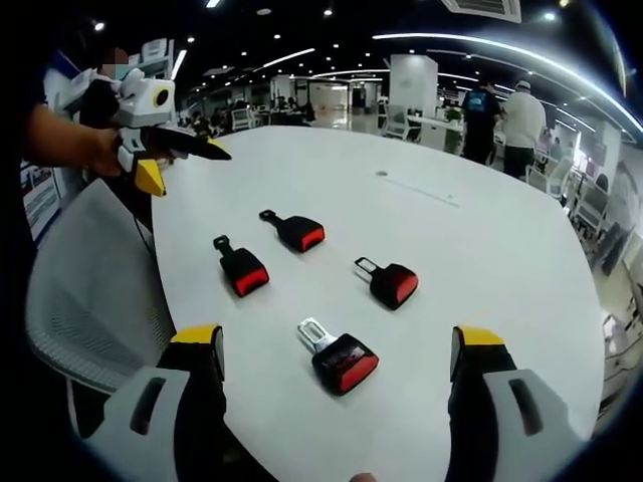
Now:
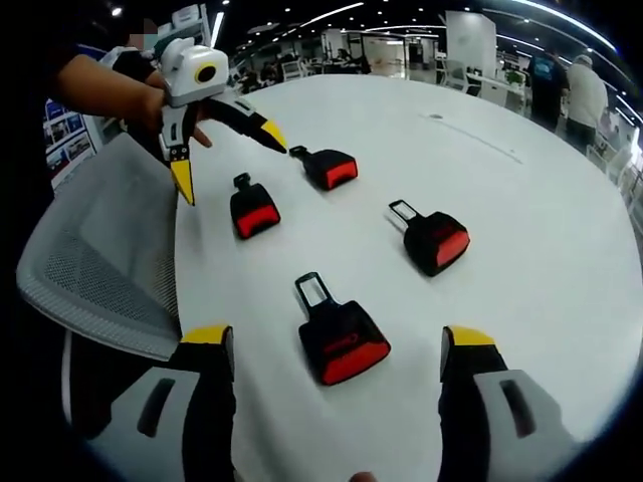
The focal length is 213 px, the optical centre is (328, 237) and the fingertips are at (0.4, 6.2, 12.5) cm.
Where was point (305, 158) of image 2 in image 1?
[278, 223]
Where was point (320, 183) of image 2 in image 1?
[295, 246]
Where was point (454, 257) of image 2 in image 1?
[408, 295]
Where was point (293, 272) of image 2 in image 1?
[291, 321]
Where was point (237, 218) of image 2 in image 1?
[234, 280]
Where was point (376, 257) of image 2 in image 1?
[351, 302]
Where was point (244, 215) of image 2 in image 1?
[239, 277]
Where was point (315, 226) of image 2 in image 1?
[299, 283]
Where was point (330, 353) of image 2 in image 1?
[340, 370]
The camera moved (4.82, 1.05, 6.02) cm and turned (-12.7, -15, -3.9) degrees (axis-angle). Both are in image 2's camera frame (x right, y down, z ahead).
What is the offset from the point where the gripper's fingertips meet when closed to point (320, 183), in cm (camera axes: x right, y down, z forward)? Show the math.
Same point in image 1: (295, 246)
Lens distortion: small
Corrected for the turn = (295, 246) rotated by (12.7, 15, 3.9) degrees = (352, 198)
Parallax in x = 352 - 320 = 32 px
Pixels from centre = 352 - 328 = 24 px
Depth = (focal length · move right - pixels from centre · move ahead) / parallax = (213 · 4.82 - 24 · 6.02) / 32 = (1026.66 - 144.48) / 32 = 882.18 / 32 = 27.6 cm
Right of the camera ≈ -1.0 cm
Down from the camera ≈ -7.2 cm
Offset = (right, down, depth) - fingertips = (-1.0, -7.2, 27.6) - (0.4, 6.2, 12.5) = (-1.4, -13.4, 15.1) cm
Would closing now pinch that exact spot? no
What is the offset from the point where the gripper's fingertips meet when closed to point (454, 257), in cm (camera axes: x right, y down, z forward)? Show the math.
Same point in image 1: (408, 295)
Lens distortion: too large to triangulate
Depth ≈ 16.2 cm
Right of the camera ≈ 10.9 cm
Down from the camera ≈ 1.8 cm
Offset = (right, down, depth) - fingertips = (10.9, 1.8, 16.2) - (0.4, 6.2, 12.5) = (10.5, -4.4, 3.7) cm
Would closing now pinch that exact spot? no
